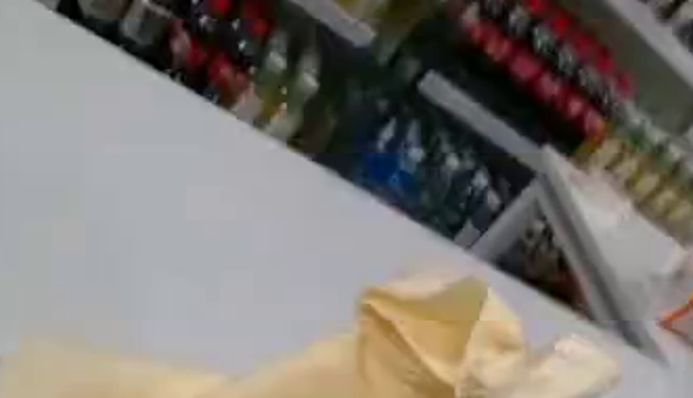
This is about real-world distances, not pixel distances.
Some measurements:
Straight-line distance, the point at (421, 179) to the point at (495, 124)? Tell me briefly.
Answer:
20.0 cm or so.
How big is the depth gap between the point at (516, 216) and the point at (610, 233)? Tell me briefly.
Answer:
Around 19.3 cm deeper.
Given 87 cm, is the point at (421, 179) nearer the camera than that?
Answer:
nope
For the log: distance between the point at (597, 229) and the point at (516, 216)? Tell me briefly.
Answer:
~24.5 cm
